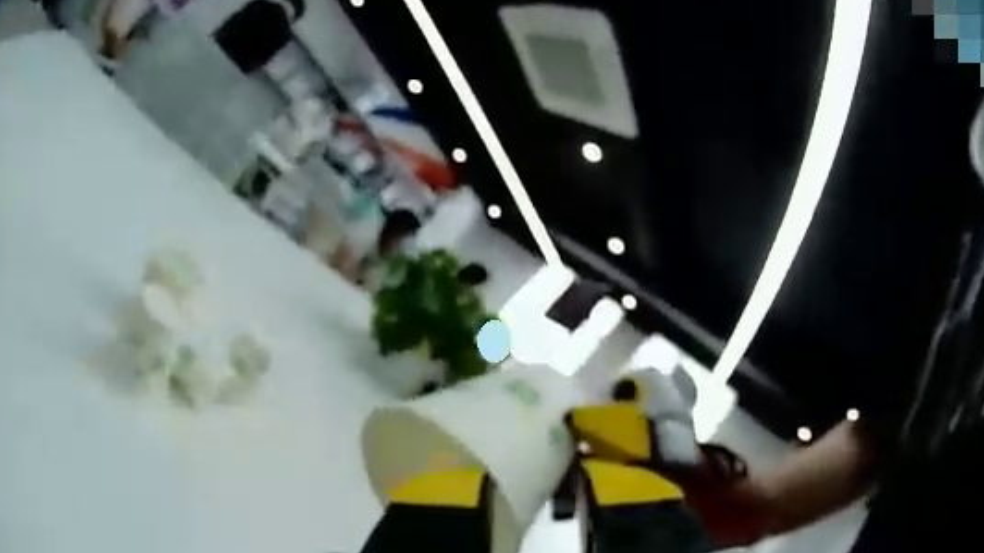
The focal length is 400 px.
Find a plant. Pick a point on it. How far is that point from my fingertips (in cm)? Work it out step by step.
Where the fingertips would meet: pixel (521, 450), depth ≈ 12.4 cm
Plant: pixel (431, 313), depth ≈ 73.5 cm
Ahead = object depth − fingertip depth = 73.5 − 12.4 = 61.1 cm
Right of the fingertips ≈ -18.2 cm
Down from the fingertips ≈ -2.1 cm
Distance = √(ahead² + right² + down²) = √(61.1² + (-18.2)² + (-2.1)²) = 63.8 cm
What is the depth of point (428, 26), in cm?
293.8
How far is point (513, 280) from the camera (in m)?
5.988
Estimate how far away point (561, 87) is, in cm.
242.3
